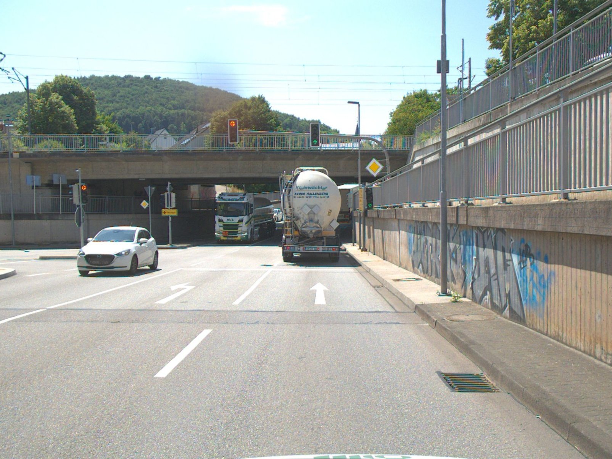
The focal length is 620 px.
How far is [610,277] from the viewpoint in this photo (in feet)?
20.0

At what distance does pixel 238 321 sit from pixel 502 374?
512cm

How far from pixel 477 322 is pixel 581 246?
2557 mm

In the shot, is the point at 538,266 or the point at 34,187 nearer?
the point at 538,266

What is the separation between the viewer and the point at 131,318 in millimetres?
10481

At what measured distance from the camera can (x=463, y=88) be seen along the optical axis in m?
26.5

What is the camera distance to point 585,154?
679 cm

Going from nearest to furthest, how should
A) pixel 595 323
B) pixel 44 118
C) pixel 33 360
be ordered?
pixel 595 323 < pixel 33 360 < pixel 44 118

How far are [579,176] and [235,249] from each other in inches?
1248

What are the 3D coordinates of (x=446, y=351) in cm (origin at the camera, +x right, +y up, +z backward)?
(176, -146, -768)

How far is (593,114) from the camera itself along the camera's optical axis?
6.58 meters

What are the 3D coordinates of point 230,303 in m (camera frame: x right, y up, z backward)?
(-1.53, -1.43, -12.60)

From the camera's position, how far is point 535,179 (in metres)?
8.37

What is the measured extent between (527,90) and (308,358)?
47.2 ft

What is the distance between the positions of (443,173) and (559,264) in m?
7.13

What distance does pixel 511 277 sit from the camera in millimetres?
9305

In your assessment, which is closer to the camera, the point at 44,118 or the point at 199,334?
the point at 199,334

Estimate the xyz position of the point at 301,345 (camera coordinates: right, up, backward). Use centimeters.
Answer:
(-6, -148, -824)

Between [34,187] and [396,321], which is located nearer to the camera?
[396,321]

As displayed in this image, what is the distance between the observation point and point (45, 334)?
9.02m

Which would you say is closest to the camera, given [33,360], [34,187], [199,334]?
[33,360]

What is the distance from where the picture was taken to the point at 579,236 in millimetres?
6749

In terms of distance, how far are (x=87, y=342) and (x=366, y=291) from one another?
801cm
